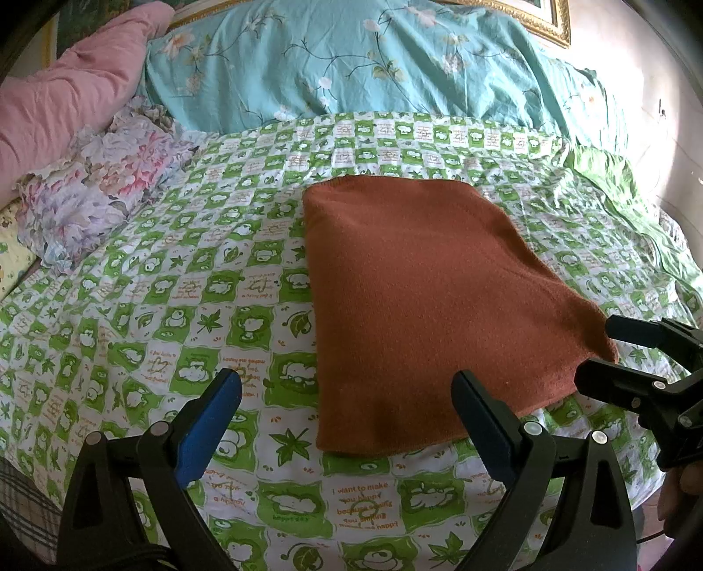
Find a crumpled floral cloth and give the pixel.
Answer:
[101,188]

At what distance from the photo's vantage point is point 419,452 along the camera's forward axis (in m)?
0.14

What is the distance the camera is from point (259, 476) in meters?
0.13

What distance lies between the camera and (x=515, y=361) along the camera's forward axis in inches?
5.79

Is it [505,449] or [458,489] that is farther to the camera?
[458,489]

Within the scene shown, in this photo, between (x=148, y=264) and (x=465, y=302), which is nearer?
(x=465, y=302)

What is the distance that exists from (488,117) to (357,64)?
1.039ft

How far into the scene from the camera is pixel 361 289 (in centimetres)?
17.7

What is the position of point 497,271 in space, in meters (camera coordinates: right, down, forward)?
(0.128, -0.021, 0.206)

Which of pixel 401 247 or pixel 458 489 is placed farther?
pixel 401 247

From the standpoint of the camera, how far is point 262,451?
14.4 centimetres

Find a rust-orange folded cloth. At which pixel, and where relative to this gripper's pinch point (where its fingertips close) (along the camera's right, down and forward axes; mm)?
(421, 299), offset (50, -33, 45)

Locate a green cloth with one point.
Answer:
[615, 185]

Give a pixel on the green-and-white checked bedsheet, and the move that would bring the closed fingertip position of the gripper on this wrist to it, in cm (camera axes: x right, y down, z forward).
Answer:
(175,299), offset (-17.4, -3.1, 10.7)

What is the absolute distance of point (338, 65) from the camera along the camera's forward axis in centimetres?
40.4

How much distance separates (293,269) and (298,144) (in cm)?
32.0

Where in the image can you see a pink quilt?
(66, 101)

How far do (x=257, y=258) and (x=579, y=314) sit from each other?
31.4cm

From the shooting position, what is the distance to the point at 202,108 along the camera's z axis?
44.3cm

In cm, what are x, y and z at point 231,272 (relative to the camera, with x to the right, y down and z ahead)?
(-12.0, -2.4, 26.4)

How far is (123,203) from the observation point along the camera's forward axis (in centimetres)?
34.6

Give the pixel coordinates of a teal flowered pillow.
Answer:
[351,61]

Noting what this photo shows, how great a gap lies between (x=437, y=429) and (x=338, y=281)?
0.11 metres
